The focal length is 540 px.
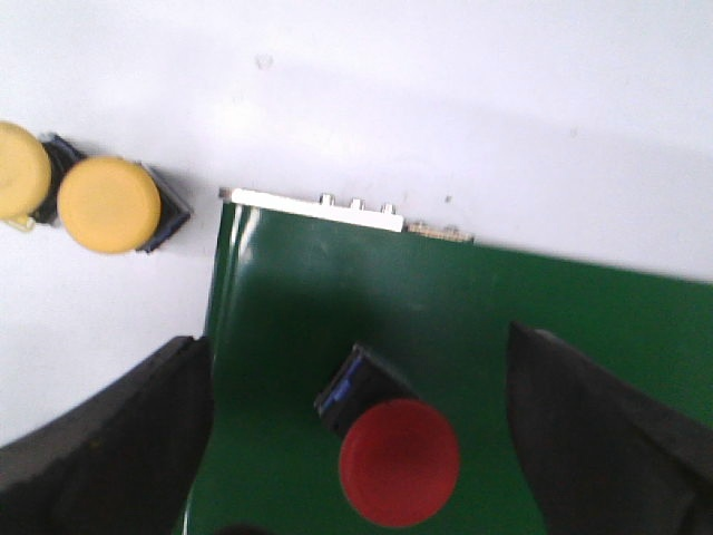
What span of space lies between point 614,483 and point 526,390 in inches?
1.29

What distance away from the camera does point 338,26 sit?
11.87 inches

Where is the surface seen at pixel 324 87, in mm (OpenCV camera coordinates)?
(-18, -86, 302)

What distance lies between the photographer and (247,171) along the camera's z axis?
297 mm

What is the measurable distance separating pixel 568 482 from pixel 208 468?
7.24 inches

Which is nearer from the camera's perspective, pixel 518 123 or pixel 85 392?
pixel 85 392

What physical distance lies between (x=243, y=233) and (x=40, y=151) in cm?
8.7

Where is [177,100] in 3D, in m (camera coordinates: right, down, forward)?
(-0.096, -0.076, 0.292)

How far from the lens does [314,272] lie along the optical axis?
0.782 feet

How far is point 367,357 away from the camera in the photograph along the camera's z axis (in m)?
0.238

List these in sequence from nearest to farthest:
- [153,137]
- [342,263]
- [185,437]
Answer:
[185,437] → [342,263] → [153,137]

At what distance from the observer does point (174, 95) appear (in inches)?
11.50

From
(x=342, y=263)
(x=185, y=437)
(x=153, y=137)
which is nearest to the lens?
(x=185, y=437)

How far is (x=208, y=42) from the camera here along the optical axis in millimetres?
293

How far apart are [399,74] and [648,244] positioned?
0.180m

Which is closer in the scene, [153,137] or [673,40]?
[153,137]

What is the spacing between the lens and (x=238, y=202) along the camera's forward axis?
0.761 ft

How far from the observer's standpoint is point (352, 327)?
0.795 feet

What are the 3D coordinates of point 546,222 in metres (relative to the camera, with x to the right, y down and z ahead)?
(0.111, -0.012, 0.321)

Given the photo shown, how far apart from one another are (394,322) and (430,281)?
0.024 metres

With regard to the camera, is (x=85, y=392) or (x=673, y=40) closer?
(x=85, y=392)

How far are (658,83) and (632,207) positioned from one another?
7.7 centimetres

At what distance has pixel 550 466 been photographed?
0.098 meters
